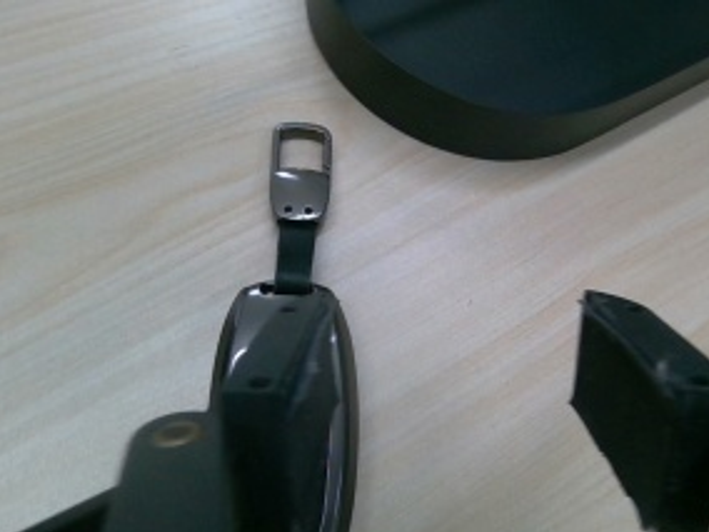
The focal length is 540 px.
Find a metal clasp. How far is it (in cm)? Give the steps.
Location: (300, 186)
Endpoints: (273, 172), (330, 172)
Apparent size = 330 - 273 = 57 px
True size ≈ 2.0 cm
Distance from the camera = focal length * true size / apparent size = 540 * 2.0 / 57 = 18.9 cm
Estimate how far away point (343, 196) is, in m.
0.196
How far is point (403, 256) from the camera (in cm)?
19.3
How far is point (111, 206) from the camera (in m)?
0.178
